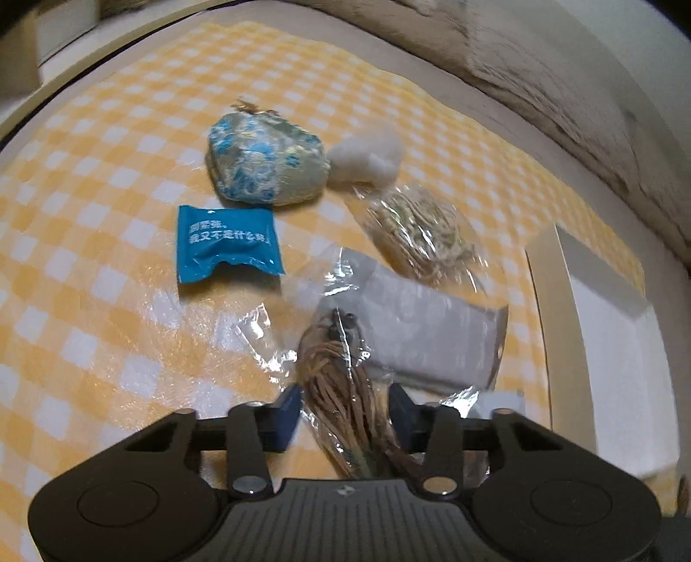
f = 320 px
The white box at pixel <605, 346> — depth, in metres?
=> 0.326 m
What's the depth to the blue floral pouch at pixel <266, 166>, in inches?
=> 7.6 in
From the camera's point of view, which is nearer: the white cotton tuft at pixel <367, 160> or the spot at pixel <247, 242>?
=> The spot at pixel <247, 242>
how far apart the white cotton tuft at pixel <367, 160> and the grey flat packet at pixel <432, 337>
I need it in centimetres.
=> 14.8 cm
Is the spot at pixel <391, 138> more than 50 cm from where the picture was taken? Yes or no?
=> No
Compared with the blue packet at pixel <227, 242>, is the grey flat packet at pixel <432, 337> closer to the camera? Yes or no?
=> No
